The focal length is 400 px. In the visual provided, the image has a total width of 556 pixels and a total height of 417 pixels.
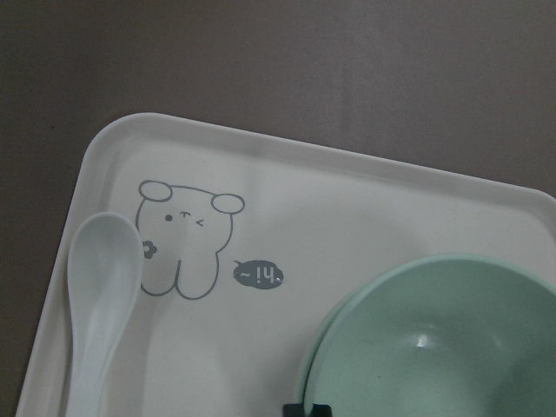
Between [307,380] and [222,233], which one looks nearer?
[307,380]

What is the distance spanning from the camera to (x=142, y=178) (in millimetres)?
230

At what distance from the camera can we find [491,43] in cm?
30.1

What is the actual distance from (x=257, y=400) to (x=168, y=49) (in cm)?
21.4

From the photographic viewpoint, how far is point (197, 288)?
0.730ft

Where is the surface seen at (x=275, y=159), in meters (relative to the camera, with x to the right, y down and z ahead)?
(-0.002, -0.031, 0.247)

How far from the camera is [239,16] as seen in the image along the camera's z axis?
26.8cm

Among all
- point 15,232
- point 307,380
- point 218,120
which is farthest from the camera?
point 218,120

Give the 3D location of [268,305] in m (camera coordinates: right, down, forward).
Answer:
(-0.006, 0.053, 0.228)

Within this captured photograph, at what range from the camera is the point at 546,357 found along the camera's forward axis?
18.9 centimetres

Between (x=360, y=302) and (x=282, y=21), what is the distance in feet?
0.639

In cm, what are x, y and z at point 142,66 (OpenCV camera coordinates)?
(-8.3, -8.9, 24.8)

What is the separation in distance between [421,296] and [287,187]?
0.322ft

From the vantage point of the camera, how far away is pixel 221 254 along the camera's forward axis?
0.751 feet

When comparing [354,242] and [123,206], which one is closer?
[123,206]

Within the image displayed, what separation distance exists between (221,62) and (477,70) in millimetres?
184

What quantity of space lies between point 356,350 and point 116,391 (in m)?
0.122

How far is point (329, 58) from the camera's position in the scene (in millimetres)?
273

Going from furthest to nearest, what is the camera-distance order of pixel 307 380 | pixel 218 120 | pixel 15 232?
1. pixel 218 120
2. pixel 15 232
3. pixel 307 380

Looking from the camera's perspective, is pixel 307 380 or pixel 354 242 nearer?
pixel 307 380

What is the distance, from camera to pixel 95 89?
0.239 metres

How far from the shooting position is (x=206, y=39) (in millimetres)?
259

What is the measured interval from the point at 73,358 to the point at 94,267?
0.143ft
